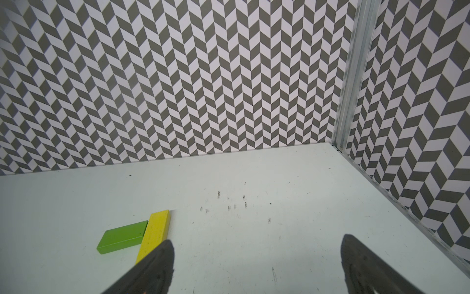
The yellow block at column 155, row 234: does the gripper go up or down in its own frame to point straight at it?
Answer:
Move down.
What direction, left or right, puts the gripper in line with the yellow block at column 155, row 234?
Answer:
Should be left.
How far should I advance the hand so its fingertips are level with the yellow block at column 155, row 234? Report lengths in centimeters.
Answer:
About 10.7cm along the axis.
